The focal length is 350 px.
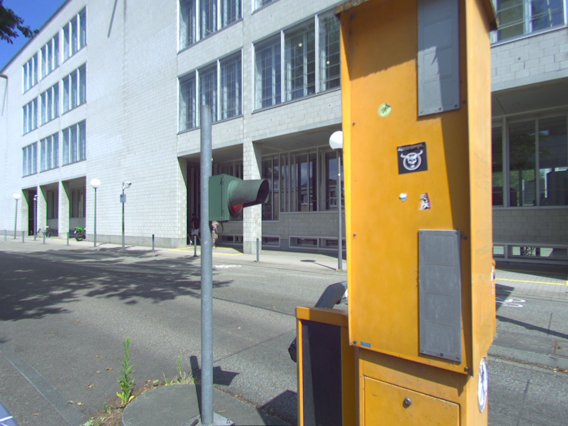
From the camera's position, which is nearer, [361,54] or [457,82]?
[457,82]

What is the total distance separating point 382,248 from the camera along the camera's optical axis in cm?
1218

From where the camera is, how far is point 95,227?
2013cm

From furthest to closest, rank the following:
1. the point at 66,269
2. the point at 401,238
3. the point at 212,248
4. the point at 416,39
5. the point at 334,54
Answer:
the point at 212,248, the point at 66,269, the point at 401,238, the point at 334,54, the point at 416,39

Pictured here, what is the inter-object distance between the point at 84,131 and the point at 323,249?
858 inches

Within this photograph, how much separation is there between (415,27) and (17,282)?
9584 millimetres

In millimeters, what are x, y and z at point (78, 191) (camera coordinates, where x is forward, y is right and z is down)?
(34139, -20639, -2126)

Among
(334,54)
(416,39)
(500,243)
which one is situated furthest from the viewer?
(500,243)

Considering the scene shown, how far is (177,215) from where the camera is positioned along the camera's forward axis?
1828 centimetres

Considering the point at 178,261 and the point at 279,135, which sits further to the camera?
the point at 279,135

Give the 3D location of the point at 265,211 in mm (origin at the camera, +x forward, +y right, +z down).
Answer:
(18632, -995, -55)

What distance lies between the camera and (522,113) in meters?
12.0

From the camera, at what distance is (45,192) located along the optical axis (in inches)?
1253

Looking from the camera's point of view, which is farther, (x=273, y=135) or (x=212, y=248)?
(x=212, y=248)

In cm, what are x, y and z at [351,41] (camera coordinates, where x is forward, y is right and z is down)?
(115, 21, -53)

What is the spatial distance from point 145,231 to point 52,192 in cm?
2486

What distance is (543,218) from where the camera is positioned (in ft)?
37.0

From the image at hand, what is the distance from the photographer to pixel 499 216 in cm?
1195

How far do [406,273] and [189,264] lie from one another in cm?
667

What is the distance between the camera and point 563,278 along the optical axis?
28.7 ft

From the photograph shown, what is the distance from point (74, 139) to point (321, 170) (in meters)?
22.0

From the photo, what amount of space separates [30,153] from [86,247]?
21534 mm

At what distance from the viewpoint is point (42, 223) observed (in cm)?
3158
